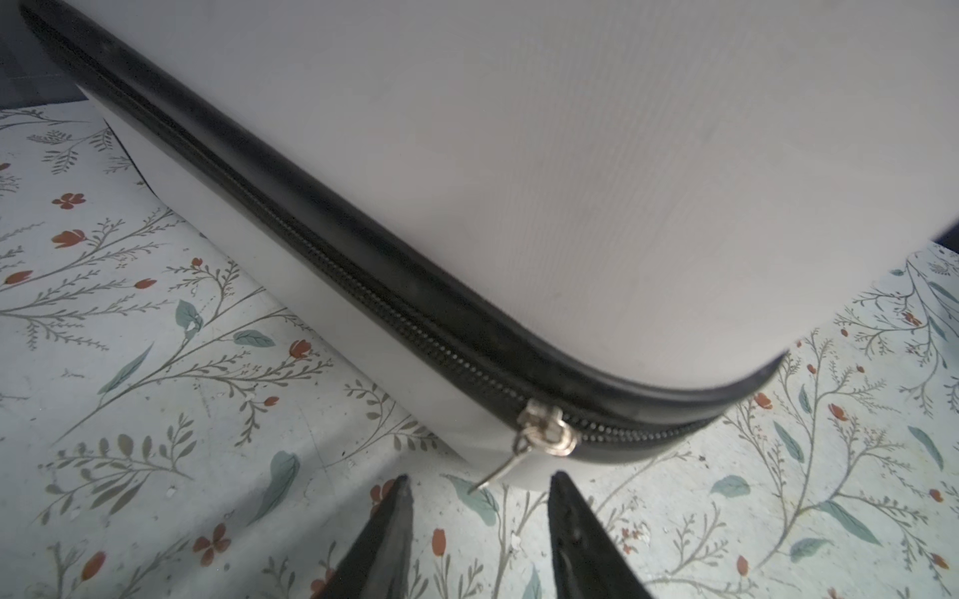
If pixel rows were numbered from the bottom of the photo upward, which of the zip slider at (541, 415) or the luggage at (557, 204) would sit on a higher-numbered row?
Answer:
The luggage.
A horizontal line sweeps down the photo from the top edge. Which of the luggage at (557, 204) or the zip slider at (541, 415) does it touch first?
Answer:
The luggage.
